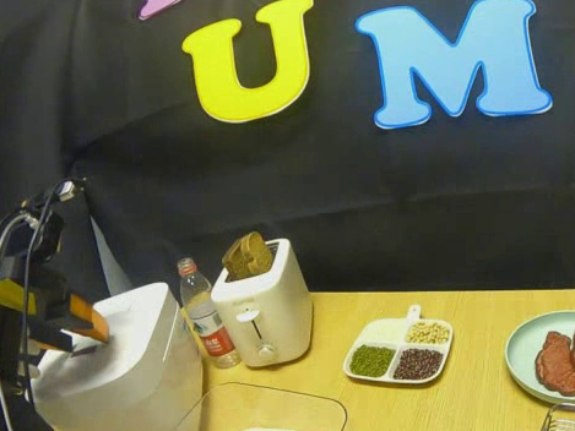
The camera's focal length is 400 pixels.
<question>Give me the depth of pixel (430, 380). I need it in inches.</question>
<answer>17.4</answer>
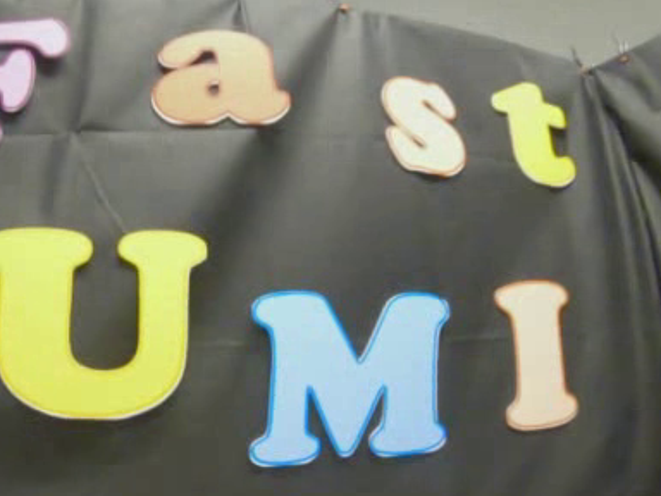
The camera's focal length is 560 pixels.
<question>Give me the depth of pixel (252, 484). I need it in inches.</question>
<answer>32.4</answer>
